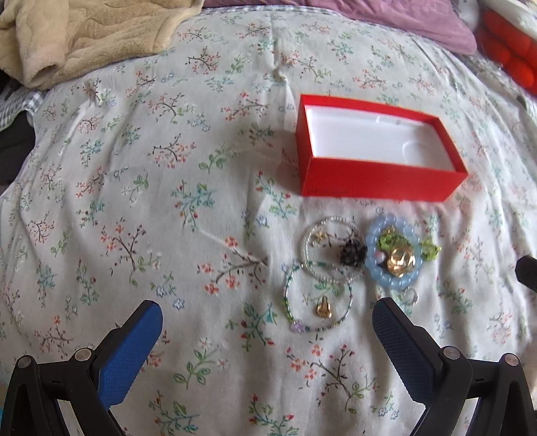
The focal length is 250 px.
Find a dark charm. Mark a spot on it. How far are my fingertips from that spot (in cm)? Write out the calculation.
Where the fingertips would meet: pixel (268, 289), depth ~ 13.1 cm
Dark charm: pixel (355, 250), depth ~ 21.0 cm
Forward = object depth - fingertip depth = 21.0 - 13.1 = 7.9 cm
Right of the fingertips ~ 7.7 cm
Down from the fingertips ~ -1.2 cm
Straight-line distance = sqrt(forward**2 + right**2 + down**2) = sqrt(7.9**2 + 7.7**2 + (-1.2)**2) = 11.1 cm
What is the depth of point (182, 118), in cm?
27.9
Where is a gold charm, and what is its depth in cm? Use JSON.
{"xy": [401, 259], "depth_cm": 21.0}
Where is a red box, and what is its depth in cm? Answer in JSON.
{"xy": [433, 170], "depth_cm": 19.3}
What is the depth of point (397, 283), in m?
0.20
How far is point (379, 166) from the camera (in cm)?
19.5
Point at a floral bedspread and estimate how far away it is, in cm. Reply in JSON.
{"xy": [157, 185], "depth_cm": 23.9}
